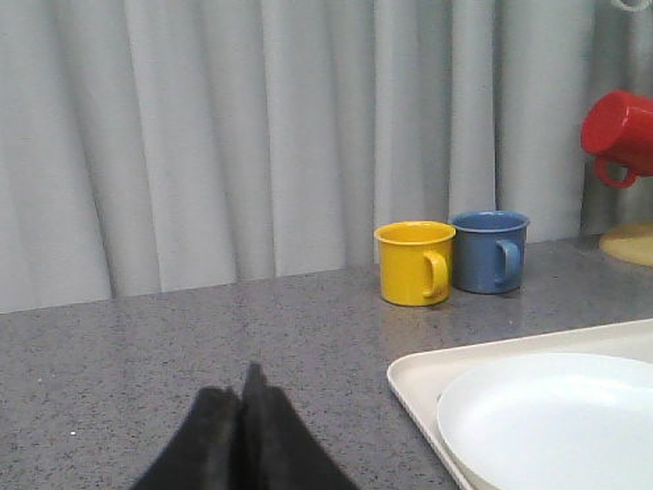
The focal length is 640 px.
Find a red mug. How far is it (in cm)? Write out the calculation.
Position in the image: (624, 124)
Opposite edges: (622, 91), (622, 187)
Apparent span = 187 - 91 = 96 px
Physical span: about 10.3 cm
Distance = focal length * physical span / apparent span = 640 * 10.3 / 96 = 68.7 cm
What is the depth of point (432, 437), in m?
0.417
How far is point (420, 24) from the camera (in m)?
0.702
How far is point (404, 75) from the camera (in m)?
0.708
